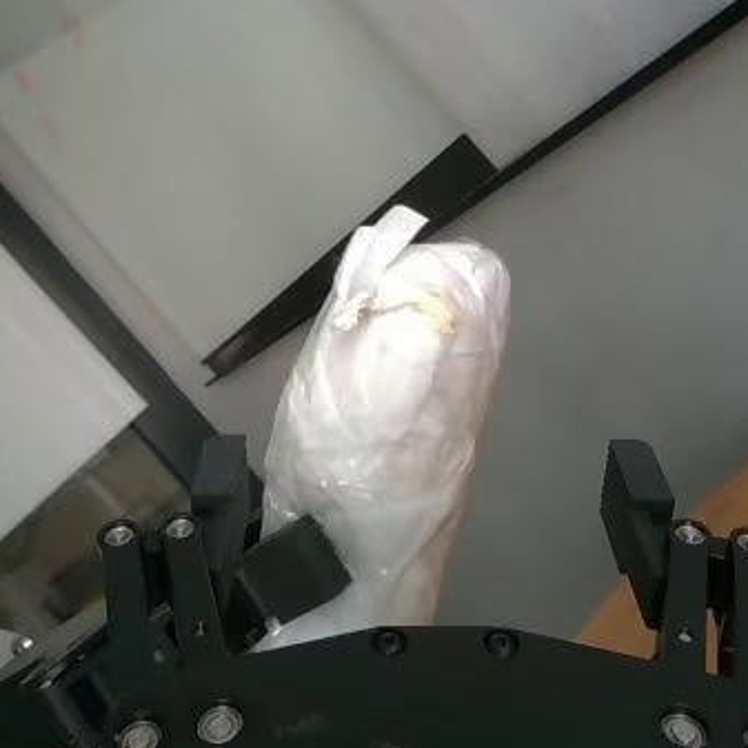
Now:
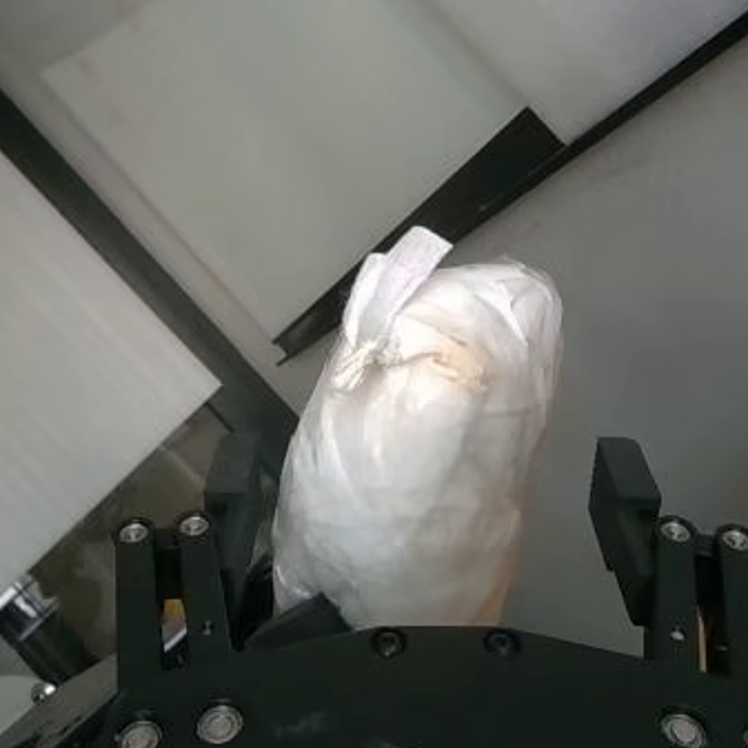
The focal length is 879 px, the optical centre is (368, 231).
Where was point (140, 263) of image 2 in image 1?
[67, 280]
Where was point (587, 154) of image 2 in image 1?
[517, 179]
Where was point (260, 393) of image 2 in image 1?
[188, 415]
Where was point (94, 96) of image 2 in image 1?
[28, 111]
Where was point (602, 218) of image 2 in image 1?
[530, 240]
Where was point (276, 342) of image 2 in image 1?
[205, 363]
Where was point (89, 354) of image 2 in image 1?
[11, 372]
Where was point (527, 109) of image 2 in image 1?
[463, 136]
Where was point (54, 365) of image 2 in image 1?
out of view
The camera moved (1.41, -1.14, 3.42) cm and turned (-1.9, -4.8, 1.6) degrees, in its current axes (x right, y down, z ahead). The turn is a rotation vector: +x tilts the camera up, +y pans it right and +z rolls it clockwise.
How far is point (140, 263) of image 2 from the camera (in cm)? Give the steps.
Match in image 1: (67, 280)
Lens distortion: small
Corrected for the turn = (67, 280) rotated by (1.9, 4.8, -1.6) degrees = (149, 257)
Shift in x = 149 - 140 = 9 px, too small to triangulate
Depth by eye ~ 248.8 cm
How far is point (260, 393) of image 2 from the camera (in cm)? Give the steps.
Match in image 1: (188, 415)
Lens distortion: small
Corrected for the turn = (188, 415) rotated by (1.9, 4.8, -1.6) degrees = (269, 386)
Shift in x = 269 - 260 = 9 px, too small to triangulate
Depth by eye ~ 247.7 cm
